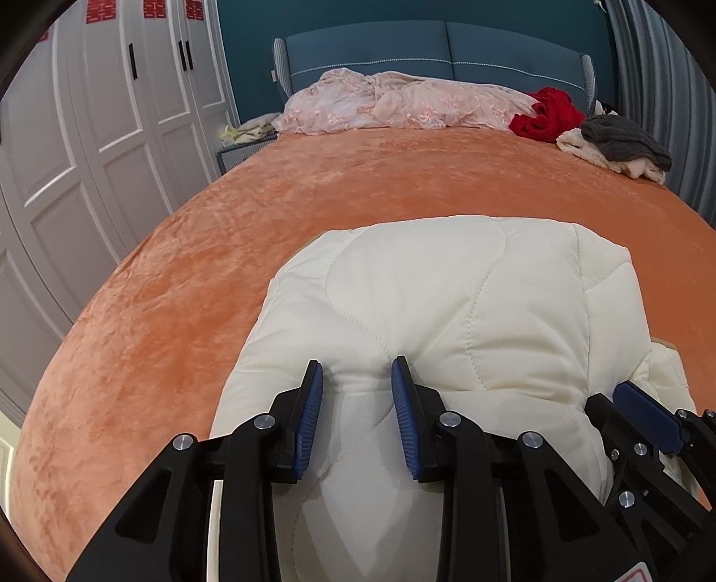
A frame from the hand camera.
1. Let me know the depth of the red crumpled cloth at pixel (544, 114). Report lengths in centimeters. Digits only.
76.9
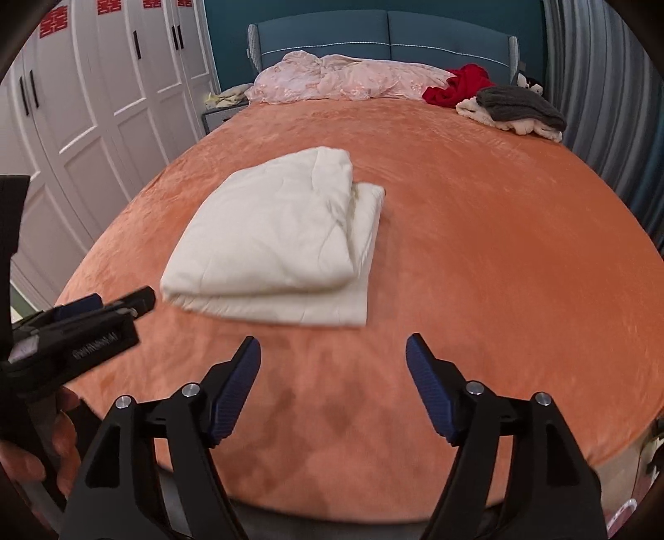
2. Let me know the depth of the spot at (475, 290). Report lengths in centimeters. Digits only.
29.1
